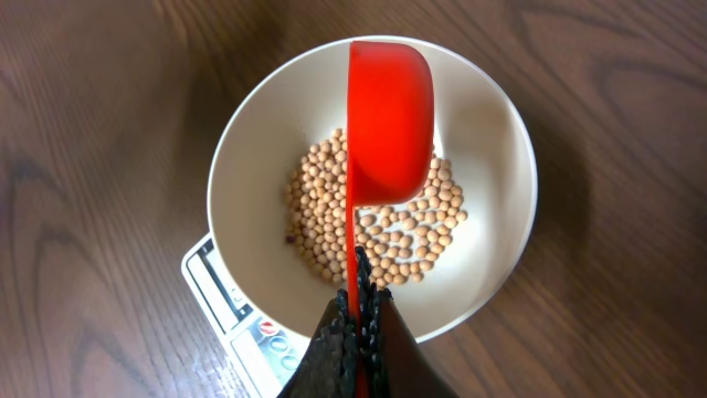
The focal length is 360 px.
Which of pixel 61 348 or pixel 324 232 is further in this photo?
pixel 61 348

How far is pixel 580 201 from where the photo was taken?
254mm

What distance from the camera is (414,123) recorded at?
10.2 cm

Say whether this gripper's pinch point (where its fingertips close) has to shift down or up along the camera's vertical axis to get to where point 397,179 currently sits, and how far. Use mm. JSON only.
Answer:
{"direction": "up", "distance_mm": 40}

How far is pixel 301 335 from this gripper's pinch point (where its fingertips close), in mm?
75

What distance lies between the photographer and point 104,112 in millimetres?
368

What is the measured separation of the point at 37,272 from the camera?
326 mm

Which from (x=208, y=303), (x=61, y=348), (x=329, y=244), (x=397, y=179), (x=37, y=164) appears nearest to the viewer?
(x=397, y=179)

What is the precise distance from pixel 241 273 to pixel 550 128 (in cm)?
24.5

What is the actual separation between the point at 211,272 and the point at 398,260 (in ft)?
0.48

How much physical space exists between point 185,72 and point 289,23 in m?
0.12

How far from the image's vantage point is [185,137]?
1.109 feet

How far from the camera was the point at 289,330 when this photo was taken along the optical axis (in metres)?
0.16

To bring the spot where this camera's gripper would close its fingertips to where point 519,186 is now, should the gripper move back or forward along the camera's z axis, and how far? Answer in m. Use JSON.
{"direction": "forward", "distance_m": 0.078}

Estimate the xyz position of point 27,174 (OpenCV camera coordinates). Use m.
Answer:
(-0.331, -0.024, 0.364)

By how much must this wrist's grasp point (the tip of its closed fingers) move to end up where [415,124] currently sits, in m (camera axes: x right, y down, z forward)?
(0.019, -0.056, 0.008)

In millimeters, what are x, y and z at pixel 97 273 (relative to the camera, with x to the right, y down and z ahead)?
(-223, 67, 313)

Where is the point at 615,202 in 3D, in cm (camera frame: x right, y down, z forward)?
(18.6, 0.4, 24.9)

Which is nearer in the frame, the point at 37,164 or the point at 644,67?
the point at 644,67

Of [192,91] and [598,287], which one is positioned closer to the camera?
[598,287]

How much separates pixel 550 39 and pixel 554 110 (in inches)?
2.60

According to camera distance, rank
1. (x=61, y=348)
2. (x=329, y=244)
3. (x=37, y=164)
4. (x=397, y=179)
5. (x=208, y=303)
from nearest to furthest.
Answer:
(x=397, y=179) → (x=329, y=244) → (x=208, y=303) → (x=61, y=348) → (x=37, y=164)

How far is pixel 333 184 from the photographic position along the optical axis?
9.70 inches

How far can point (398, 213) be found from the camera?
0.23 metres

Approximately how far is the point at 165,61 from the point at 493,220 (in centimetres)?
35.8

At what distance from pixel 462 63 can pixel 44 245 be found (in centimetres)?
39.3

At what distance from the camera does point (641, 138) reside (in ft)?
0.85
